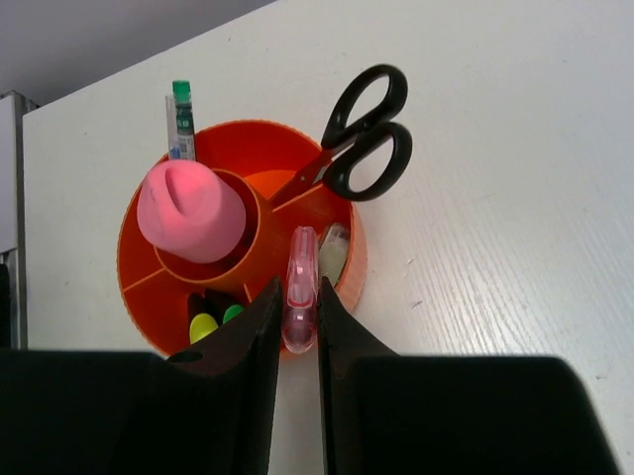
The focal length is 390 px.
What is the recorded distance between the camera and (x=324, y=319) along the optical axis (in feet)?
0.332

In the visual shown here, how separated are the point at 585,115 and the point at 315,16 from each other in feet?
0.814

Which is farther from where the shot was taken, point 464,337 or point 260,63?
point 260,63

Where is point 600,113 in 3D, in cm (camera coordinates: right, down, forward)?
(20.7, -9.5, 27.9)

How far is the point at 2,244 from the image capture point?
38.6 centimetres

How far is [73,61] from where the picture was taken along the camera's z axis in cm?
42.9

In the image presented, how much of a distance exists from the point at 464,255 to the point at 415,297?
4.6 cm

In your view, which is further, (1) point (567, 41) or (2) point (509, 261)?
(1) point (567, 41)

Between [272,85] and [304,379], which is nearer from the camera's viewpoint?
[304,379]

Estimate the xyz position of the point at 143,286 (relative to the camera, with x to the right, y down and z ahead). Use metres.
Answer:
(-0.105, 0.026, 0.233)

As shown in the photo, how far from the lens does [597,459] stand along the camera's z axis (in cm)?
2.8

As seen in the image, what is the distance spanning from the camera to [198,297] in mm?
241

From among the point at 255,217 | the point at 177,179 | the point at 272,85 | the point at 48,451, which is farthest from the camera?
the point at 272,85

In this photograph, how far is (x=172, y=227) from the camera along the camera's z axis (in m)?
0.162

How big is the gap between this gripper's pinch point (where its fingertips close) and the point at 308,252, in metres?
0.023

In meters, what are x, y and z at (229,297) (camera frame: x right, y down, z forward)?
(-0.052, 0.032, 0.230)

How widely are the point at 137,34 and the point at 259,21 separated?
0.465ft

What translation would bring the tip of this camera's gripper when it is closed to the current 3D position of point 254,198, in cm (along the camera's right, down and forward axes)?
(-2.6, -3.9, 4.8)

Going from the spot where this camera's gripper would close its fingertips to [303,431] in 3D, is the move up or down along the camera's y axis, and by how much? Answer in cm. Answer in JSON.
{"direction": "down", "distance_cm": 11.9}

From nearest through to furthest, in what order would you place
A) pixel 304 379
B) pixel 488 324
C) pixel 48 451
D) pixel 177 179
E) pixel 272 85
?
pixel 48 451 < pixel 177 179 < pixel 488 324 < pixel 304 379 < pixel 272 85

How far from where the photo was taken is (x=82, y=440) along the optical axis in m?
0.029

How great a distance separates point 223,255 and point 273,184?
0.127m

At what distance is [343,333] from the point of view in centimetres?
9.1

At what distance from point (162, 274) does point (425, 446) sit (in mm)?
228

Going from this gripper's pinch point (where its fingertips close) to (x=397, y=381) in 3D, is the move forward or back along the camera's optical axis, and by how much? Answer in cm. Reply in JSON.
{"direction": "back", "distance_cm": 11.7}

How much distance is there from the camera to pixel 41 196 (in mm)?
396

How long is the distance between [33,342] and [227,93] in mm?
295
